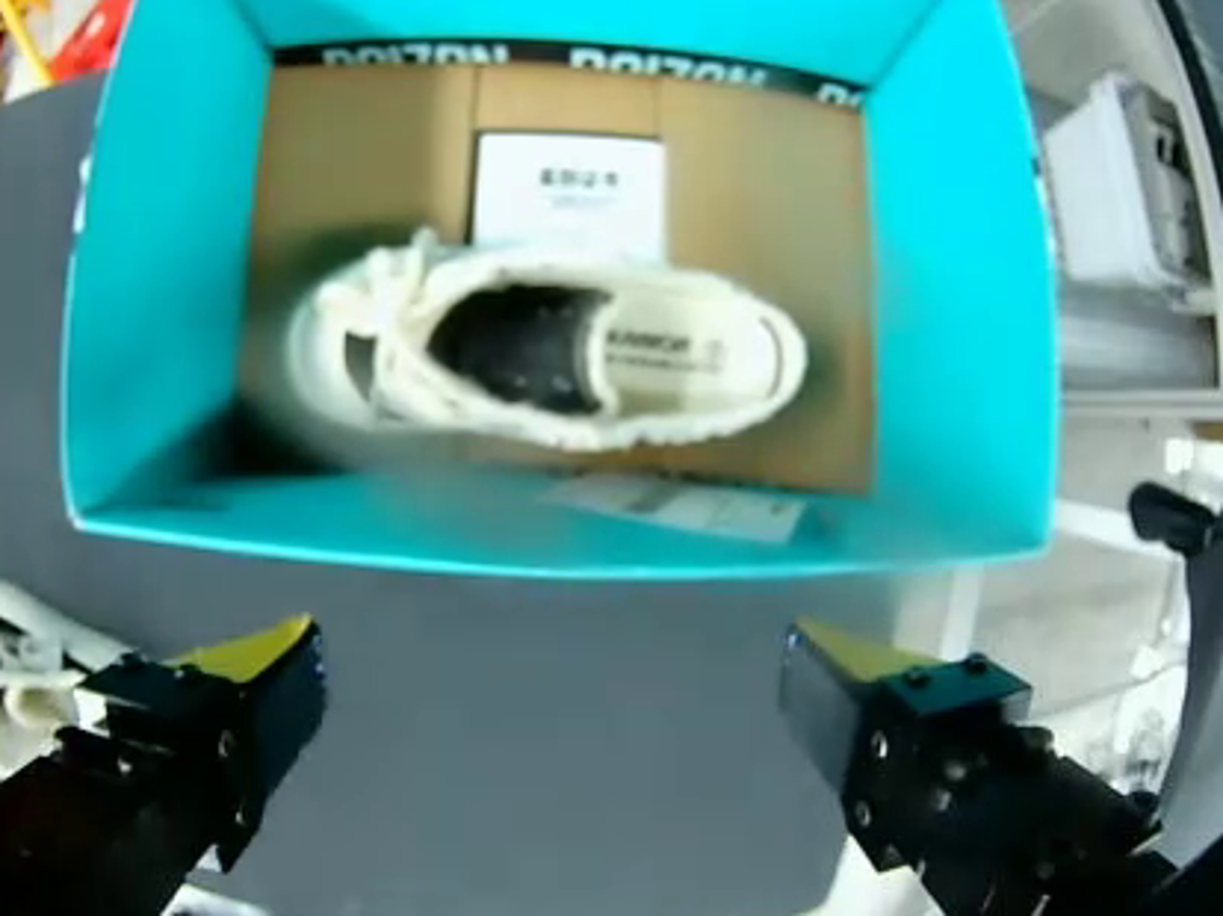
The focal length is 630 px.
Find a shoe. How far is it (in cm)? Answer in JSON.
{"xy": [515, 341], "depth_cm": 28.8}
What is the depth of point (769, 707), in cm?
35.4
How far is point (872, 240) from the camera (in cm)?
34.5
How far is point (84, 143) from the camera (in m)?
0.344
